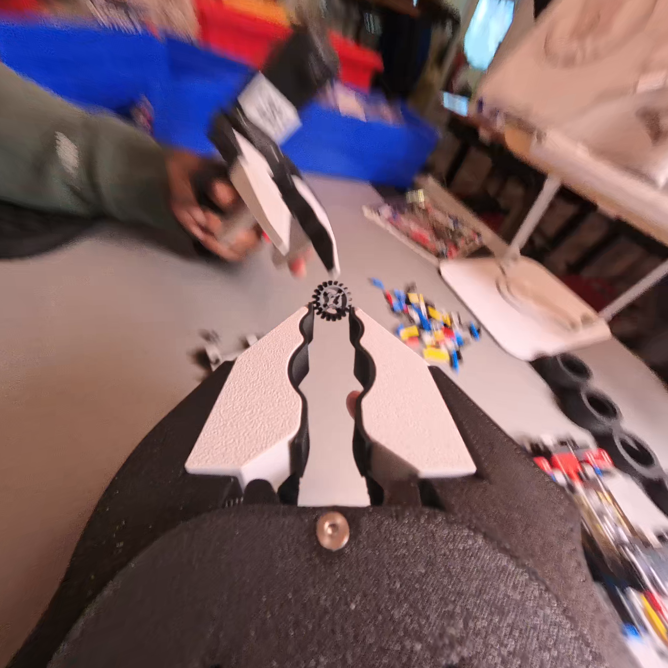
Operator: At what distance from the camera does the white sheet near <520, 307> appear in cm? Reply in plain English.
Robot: Judging by eye, the white sheet near <520, 307> is 37.0 centimeters from the camera.
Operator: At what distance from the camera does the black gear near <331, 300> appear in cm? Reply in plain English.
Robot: Judging by eye, the black gear near <331, 300> is 14.1 centimeters from the camera.
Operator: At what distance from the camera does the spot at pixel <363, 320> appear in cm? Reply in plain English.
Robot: Judging by eye, the spot at pixel <363, 320> is 11.8 centimeters from the camera.
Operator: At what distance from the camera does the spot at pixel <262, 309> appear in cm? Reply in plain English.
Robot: Judging by eye, the spot at pixel <262, 309> is 27.0 centimeters from the camera.
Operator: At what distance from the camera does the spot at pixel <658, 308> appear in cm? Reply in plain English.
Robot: Judging by eye, the spot at pixel <658, 308> is 149.0 centimeters from the camera.
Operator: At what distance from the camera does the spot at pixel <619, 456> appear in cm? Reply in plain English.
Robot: Judging by eye, the spot at pixel <619, 456> is 24.6 centimeters from the camera.
